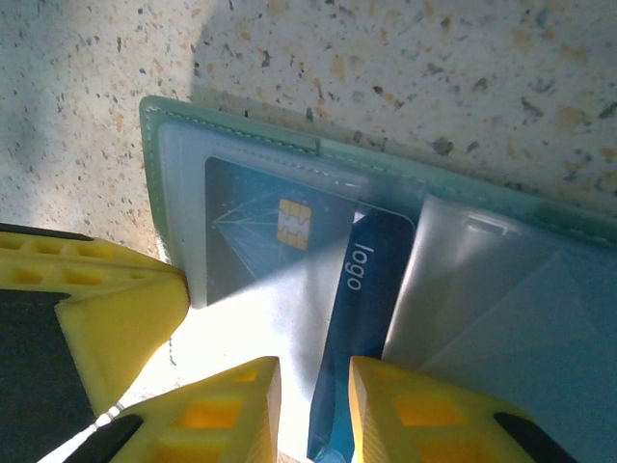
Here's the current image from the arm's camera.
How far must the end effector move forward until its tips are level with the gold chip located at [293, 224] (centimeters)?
Roughly 1.2 cm ahead of the tips.
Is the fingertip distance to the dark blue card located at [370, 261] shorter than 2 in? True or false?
true
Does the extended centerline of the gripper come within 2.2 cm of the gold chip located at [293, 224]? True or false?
false
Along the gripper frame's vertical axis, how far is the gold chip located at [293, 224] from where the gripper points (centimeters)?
Move the gripper 3.6 cm up.
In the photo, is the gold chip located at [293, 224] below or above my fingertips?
The gold chip located at [293, 224] appears above the fingertips in the photo.
